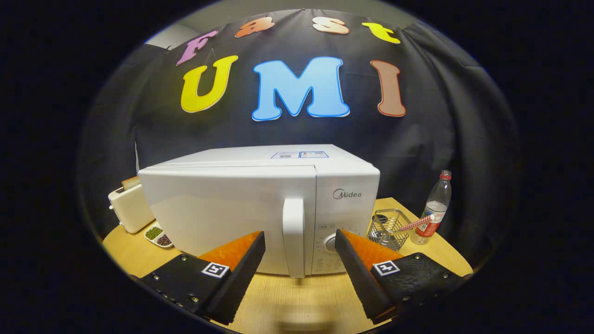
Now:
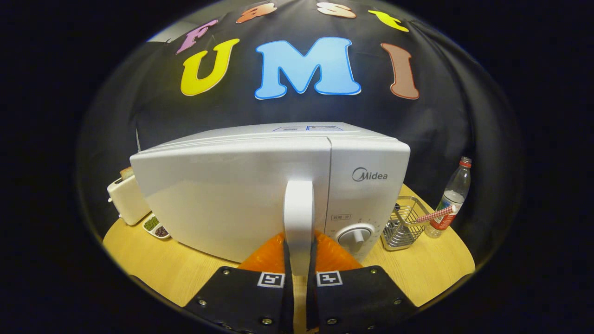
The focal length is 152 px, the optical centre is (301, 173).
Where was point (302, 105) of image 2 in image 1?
[296, 126]
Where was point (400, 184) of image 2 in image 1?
[373, 200]
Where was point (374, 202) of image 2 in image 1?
[352, 215]
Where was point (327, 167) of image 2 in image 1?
[314, 188]
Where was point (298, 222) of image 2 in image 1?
[292, 231]
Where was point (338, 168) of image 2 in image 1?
[322, 189]
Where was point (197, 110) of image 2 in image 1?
[198, 127]
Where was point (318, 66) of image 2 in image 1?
[311, 88]
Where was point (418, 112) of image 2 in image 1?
[405, 129]
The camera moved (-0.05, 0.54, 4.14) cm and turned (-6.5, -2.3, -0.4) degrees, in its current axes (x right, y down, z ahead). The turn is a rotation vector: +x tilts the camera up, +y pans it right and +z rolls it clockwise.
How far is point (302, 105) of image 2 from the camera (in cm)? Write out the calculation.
Match in image 1: (296, 126)
Lens distortion: too large to triangulate
Depth by eye: about 43.8 cm
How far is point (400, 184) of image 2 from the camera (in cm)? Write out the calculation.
Match in image 1: (373, 200)
Lens distortion: too large to triangulate
Depth by eye: about 11.3 cm
